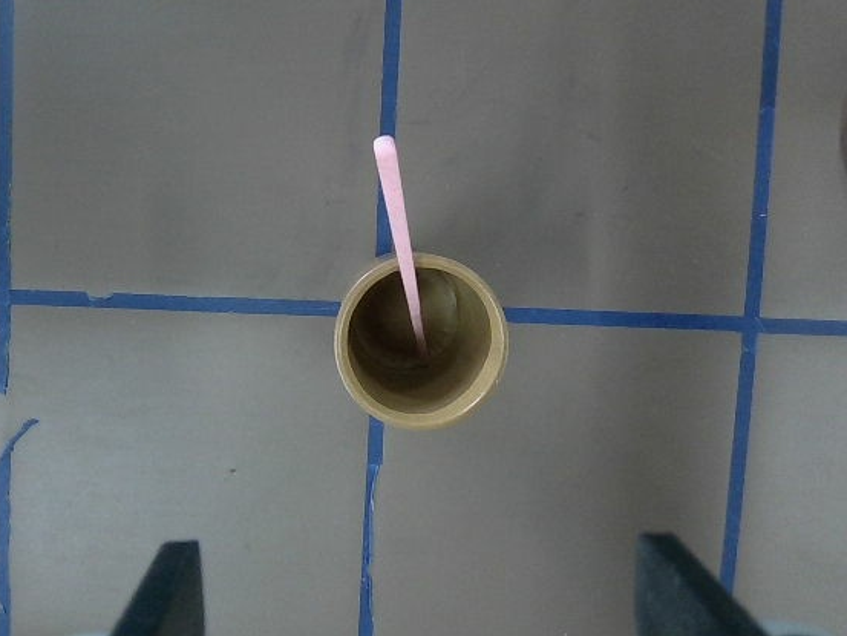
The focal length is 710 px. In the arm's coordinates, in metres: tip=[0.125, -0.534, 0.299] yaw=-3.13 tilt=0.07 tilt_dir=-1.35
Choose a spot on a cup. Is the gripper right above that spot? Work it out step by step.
Cup: at (405, 390)
Going straight down, the gripper lands at: (394, 409)
Gap right in the picture ~ 0.008 m
Gap up in the picture ~ 0.000 m
Picture right, in the arm's axes = (cos(yaw), sin(yaw)) = (cos(-3.13), sin(-3.13)) = (-1.000, -0.012)
Picture up, in the arm's axes = (-sin(yaw), cos(yaw)) = (0.012, -1.000)
Move = gap right * picture right + gap up * picture up = 0.008 * (-1.000, -0.012) + 0.000 * (0.012, -1.000) = (-0.008, 0.000) m
Target = tip + move = (0.125, -0.534) + (-0.008, 0.000) = (0.117, -0.534) m
Distance to move = sqrt((-0.008)**2 + 0.000**2) = 0.008 m
Lined up (within 0.02 m)? 0.008 < 0.02, so yes
